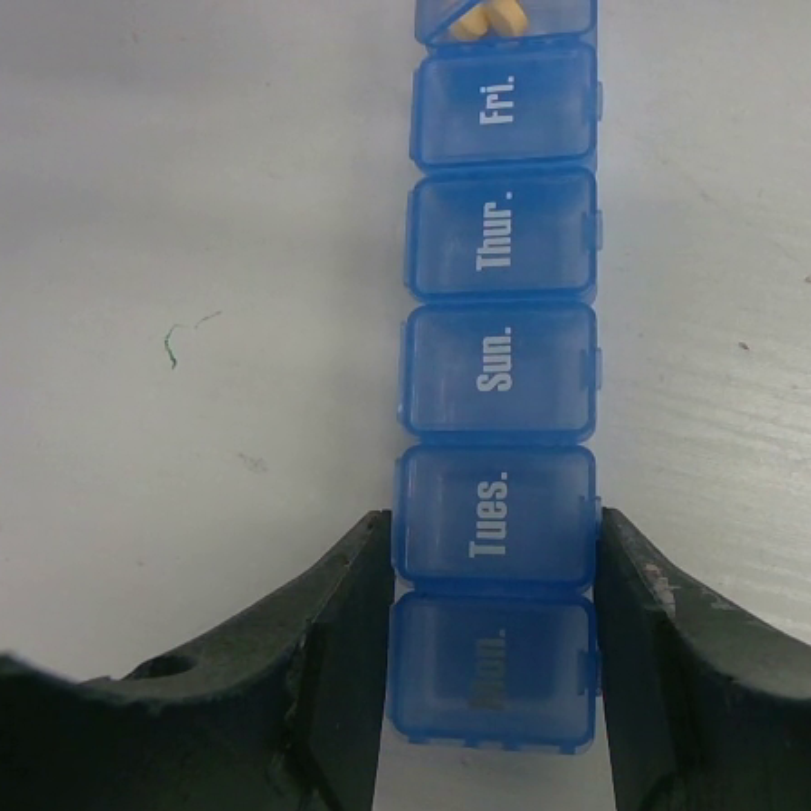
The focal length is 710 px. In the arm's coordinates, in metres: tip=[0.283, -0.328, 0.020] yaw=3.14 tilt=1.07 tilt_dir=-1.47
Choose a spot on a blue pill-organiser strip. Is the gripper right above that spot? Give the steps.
Blue pill-organiser strip: pixel (484, 670)
Spot straight below the gripper: (494, 524)
Offset right in the picture ≈ 0.000 m
Offset up in the picture ≈ -0.028 m
Picture right, in the arm's axes = (cos(yaw), sin(yaw)) = (cos(3.14), sin(3.14)) = (-1.000, 0.002)
Picture up, in the arm's axes = (-sin(yaw), cos(yaw)) = (-0.002, -1.000)
Move = offset right × picture right + offset up × picture up = 0.000 × (-1.000, 0.002) + (-0.028) × (-0.002, -1.000) = (0.000, 0.028) m
New position = tip + move = (0.283, -0.328) + (0.000, 0.028) = (0.283, -0.300) m
Length of the move = √(0.000² + 0.028²) = 0.028 m
Lined up (within 0.02 m)? 0.028 ≥ 0.02, so no
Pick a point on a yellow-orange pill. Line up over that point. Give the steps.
Yellow-orange pill: pixel (471, 26)
Spot straight below the gripper: (494, 524)
Offset right in the picture ≈ -0.002 m
Offset up in the picture ≈ 0.109 m
Picture right, in the arm's axes = (cos(yaw), sin(yaw)) = (cos(3.14), sin(3.14)) = (-1.000, 0.002)
Picture up, in the arm's axes = (-sin(yaw), cos(yaw)) = (-0.002, -1.000)
Move = offset right × picture right + offset up × picture up = -0.002 × (-1.000, 0.002) + 0.109 × (-0.002, -1.000) = (0.002, -0.109) m
New position = tip + move = (0.283, -0.328) + (0.002, -0.109) = (0.285, -0.437) m
Length of the move = √(0.002² + (-0.109)²) = 0.109 m
Already lined up (within 0.02 m)? 0.109 ≥ 0.02, so no
